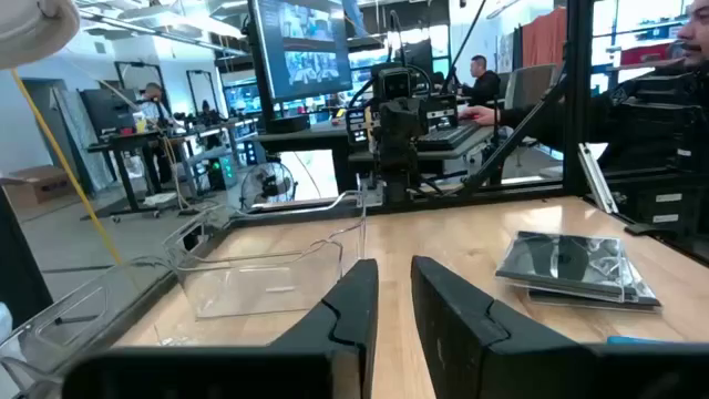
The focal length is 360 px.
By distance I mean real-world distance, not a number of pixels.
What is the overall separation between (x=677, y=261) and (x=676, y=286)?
0.228 feet

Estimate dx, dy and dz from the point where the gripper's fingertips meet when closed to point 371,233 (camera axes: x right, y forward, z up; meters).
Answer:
(0.016, 0.553, -0.035)

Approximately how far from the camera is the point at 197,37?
4.696 metres

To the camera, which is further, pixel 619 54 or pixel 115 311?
pixel 619 54

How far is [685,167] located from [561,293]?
1.803ft

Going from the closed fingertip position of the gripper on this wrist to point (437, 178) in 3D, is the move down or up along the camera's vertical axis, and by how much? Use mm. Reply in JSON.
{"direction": "up", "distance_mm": 82}

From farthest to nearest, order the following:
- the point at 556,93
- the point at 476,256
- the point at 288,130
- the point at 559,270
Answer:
1. the point at 288,130
2. the point at 556,93
3. the point at 476,256
4. the point at 559,270

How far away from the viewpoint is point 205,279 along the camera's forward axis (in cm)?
49.1

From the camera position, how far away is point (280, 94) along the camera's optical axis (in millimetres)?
1224

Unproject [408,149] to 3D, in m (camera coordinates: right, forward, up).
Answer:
(0.101, 0.717, 0.109)

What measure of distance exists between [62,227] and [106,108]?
1.442 meters

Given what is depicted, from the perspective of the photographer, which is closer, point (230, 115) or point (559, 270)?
point (559, 270)

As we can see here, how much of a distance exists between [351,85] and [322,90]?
0.863 ft

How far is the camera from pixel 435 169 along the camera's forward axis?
99.3cm

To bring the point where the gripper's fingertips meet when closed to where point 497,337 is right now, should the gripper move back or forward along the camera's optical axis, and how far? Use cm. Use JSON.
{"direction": "back", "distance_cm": 5.0}

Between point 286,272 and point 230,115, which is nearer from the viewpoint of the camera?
point 286,272

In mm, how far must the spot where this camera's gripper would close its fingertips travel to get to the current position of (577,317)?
353

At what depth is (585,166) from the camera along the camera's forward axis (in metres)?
0.672

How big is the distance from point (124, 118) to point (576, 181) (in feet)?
15.954

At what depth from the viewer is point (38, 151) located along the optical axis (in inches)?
179.12

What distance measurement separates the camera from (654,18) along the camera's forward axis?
137.96 inches

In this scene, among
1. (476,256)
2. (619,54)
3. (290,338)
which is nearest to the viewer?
(290,338)

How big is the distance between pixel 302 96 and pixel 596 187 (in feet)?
3.311

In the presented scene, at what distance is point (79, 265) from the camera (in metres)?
2.845

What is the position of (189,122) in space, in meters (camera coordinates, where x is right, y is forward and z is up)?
(-2.094, 4.463, 1.017)

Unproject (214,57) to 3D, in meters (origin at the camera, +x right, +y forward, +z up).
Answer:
(-2.011, 5.008, 2.061)

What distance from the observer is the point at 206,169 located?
4.453 m
